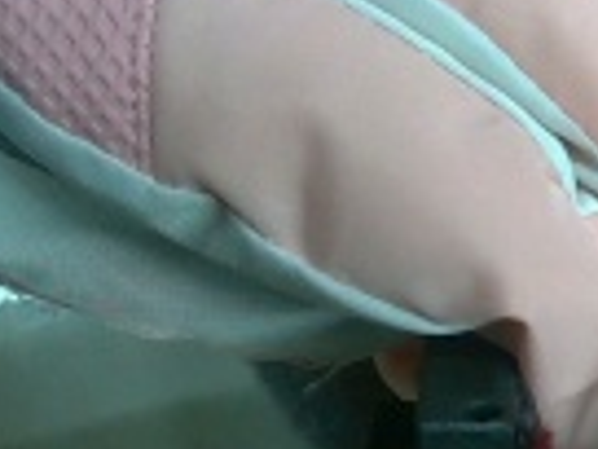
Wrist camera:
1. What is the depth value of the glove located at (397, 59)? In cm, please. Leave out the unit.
7.3
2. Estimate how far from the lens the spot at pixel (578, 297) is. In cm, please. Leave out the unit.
7.6
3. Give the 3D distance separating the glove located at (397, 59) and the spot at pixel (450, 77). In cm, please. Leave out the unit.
0.4
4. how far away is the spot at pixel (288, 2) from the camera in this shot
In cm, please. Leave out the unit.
7.3
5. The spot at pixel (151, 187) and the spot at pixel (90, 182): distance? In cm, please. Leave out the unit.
0.4
